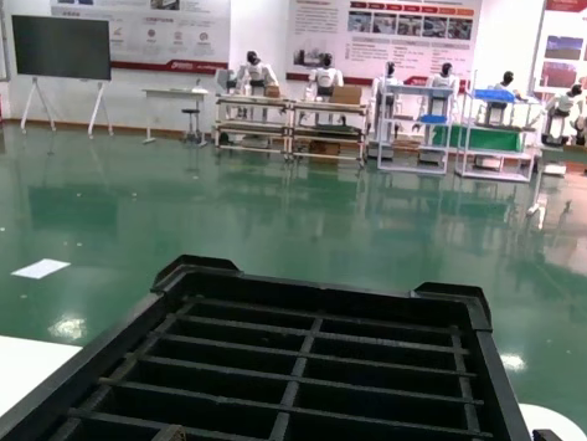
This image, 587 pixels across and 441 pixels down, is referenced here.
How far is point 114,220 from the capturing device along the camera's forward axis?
11.752 ft

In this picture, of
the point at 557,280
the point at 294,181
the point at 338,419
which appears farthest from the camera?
the point at 294,181

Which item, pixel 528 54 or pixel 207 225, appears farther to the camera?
pixel 528 54

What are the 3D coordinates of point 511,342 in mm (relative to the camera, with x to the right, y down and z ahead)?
(1027, 572, 2203)

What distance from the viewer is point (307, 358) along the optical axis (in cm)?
42.7

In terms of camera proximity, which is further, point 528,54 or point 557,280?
point 528,54

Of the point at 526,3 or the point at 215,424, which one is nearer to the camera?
the point at 215,424

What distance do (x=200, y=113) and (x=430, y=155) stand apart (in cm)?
308.6

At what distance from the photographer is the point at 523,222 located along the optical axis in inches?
161.82

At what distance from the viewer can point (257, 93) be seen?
6.263m

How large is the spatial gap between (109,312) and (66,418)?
208.7 centimetres

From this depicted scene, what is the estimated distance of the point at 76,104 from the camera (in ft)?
22.735

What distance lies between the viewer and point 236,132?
636.4cm

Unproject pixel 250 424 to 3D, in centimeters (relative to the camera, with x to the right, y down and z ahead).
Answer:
(-3.2, 15.3, 36.4)

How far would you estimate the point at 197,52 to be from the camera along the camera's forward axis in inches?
258.70

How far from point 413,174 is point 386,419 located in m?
5.571

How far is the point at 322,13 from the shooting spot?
20.546 feet

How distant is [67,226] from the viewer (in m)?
3.410

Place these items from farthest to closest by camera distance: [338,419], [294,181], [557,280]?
[294,181] > [557,280] > [338,419]

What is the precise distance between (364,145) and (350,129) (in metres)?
0.262

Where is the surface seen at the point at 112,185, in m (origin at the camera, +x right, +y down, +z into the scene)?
(-1.633, -0.313, 4.523)

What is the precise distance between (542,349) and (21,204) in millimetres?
3719

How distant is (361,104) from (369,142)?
50.7 centimetres
